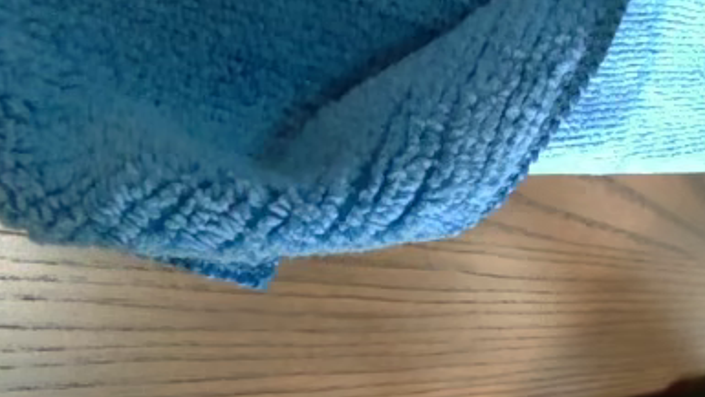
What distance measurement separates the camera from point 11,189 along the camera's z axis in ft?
0.285

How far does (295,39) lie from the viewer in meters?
0.118

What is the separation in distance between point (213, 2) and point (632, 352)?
26.6 centimetres

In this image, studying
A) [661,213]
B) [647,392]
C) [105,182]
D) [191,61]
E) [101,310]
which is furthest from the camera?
[647,392]

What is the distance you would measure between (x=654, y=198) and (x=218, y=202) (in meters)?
0.179

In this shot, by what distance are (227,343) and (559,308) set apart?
5.16 inches

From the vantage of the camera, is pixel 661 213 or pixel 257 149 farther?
pixel 661 213

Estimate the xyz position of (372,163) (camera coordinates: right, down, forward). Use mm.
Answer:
(3, -5, 92)

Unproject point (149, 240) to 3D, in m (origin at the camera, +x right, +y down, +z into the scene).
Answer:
(-0.028, 0.006, 0.088)

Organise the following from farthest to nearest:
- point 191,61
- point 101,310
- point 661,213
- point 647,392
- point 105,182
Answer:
point 647,392
point 661,213
point 101,310
point 191,61
point 105,182

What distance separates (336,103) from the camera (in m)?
0.117

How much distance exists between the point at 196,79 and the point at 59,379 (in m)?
0.080

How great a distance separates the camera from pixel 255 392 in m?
0.176

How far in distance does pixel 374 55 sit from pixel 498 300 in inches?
4.37

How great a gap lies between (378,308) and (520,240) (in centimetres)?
5.2

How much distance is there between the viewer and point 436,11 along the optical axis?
0.125m

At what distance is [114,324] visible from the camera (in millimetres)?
142

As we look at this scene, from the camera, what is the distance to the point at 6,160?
87 millimetres

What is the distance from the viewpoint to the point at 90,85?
0.102m

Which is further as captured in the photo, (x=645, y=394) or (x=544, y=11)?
(x=645, y=394)

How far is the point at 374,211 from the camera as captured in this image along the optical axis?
9.0 centimetres

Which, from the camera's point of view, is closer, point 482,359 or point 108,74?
point 108,74

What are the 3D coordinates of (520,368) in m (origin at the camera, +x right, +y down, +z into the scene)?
(0.071, 0.072, 0.239)
